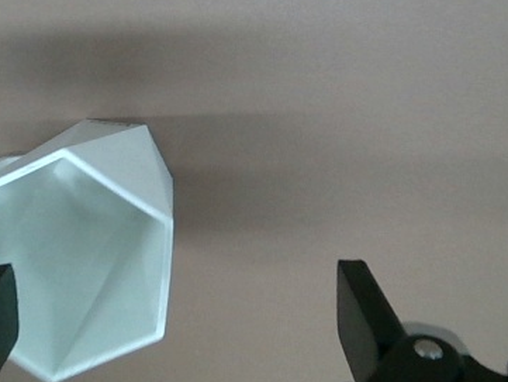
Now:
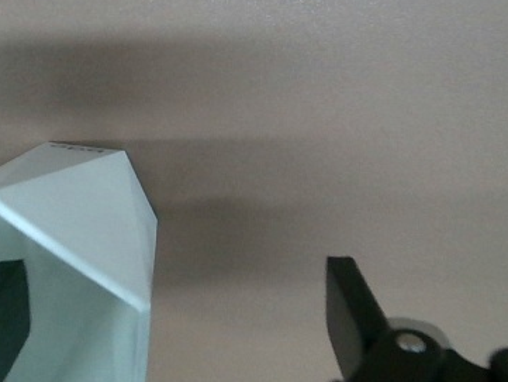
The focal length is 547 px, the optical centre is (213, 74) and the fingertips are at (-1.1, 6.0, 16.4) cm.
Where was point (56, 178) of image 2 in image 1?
[104, 141]
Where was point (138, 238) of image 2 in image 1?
[163, 185]
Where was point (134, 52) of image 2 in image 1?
[154, 43]
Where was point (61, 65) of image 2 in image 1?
[94, 56]
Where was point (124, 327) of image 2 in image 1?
[152, 248]
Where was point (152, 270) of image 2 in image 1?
[172, 209]
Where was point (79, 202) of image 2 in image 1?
[118, 159]
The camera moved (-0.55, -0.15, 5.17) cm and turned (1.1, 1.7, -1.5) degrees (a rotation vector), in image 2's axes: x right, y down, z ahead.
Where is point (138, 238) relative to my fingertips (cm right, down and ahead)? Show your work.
In image 1: (163, 185)
Lens distortion: small
With the camera's turn undone = (163, 185) rotated by (-1.1, -1.7, 1.5) degrees = (143, 195)
Parallax in y = 195 − 238 = -43 px
Pixels from centre = 195 − 74 = 121 px
Depth = (focal length × move down − pixels from centre × move ahead) ÷ parallax = (547 × (-0.15) − 121 × 5.17) ÷ (-43) = (-82.05 − 625.57) ÷ (-43) = -707.62 ÷ (-43) = 16.5 cm
Right of the camera = (x − centre x) × depth ÷ focal length = (138 − 213) × 16.5 ÷ 547 = -2.3 cm
Down from the camera = (y − centre y) × depth ÷ focal length = (238 − 74) × 16.5 ÷ 547 = 4.9 cm
Offset = (right, down, depth) − fingertips = (-2.3, 4.9, 16.5) − (-1.1, 6.0, 16.4) = (-1.2, -1.1, 0.1) cm
Would closing now pinch that exact spot? yes
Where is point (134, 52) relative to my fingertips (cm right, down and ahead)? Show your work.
In image 1: (154, 43)
Lens distortion: small
With the camera's turn undone = (154, 43) rotated by (-1.1, -1.7, 1.5) degrees = (138, 52)
Parallax in x = 138 − 134 = 4 px, too small to triangulate
Depth ≈ 21.2 cm
Right of the camera = (x − centre x) × depth ÷ focal length = (134 − 213) × 21.2 ÷ 547 = -3.1 cm
Down from the camera = (y − centre y) × depth ÷ focal length = (52 − 74) × 21.2 ÷ 547 = -0.9 cm
Offset = (right, down, depth) − fingertips = (-3.1, -0.9, 21.2) − (-1.1, 6.0, 16.4) = (-2.0, -6.9, 4.8) cm
Would closing now pinch that exact spot? no
